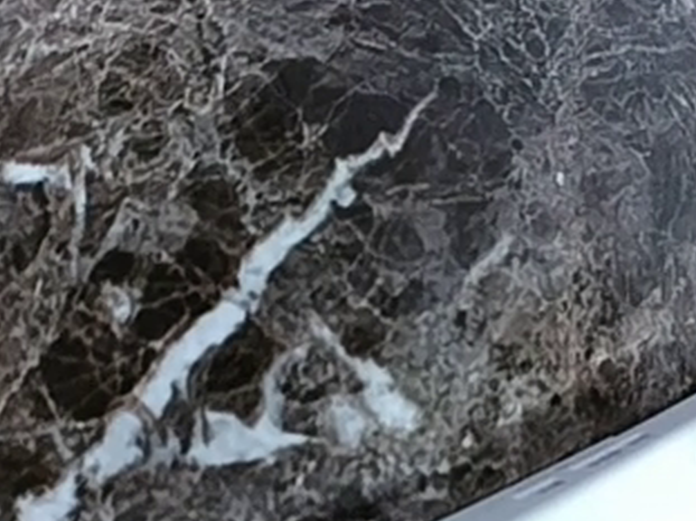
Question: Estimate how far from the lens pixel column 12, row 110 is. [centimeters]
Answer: 11.9 centimeters

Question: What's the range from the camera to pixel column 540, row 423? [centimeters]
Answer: 15.4 centimeters

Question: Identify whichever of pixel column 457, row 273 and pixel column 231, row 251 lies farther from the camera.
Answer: Pixel column 457, row 273

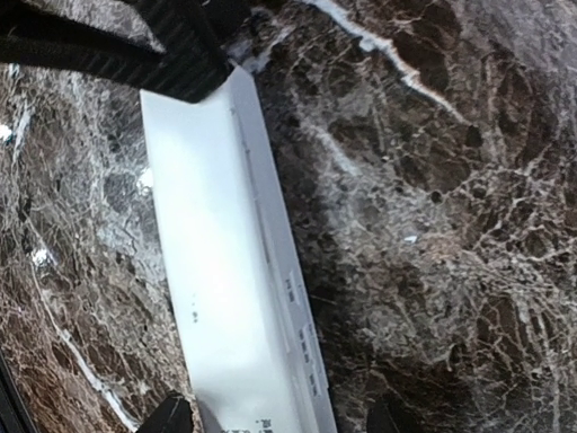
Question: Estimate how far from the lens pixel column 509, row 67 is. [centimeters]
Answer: 9.7 centimeters

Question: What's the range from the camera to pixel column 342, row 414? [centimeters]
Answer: 11.2 centimeters

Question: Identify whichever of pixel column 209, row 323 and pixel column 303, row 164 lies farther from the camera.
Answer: Pixel column 303, row 164

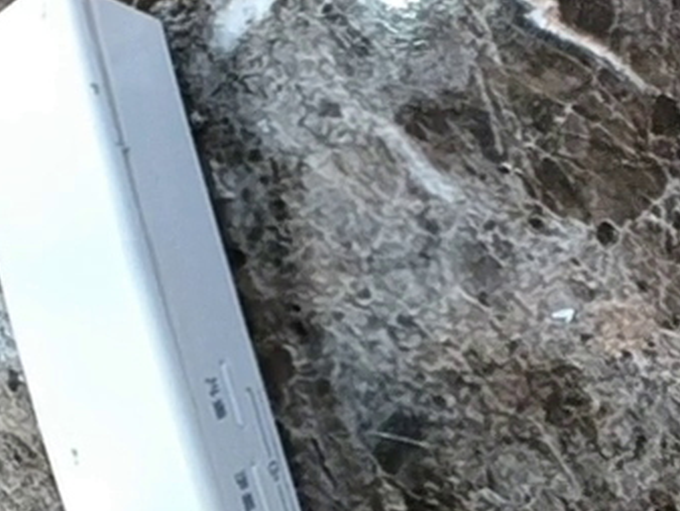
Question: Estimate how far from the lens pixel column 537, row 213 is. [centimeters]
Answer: 10.3 centimeters

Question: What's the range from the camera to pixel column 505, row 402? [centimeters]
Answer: 10.3 centimeters

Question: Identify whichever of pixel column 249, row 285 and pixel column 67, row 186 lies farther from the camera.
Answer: Pixel column 249, row 285

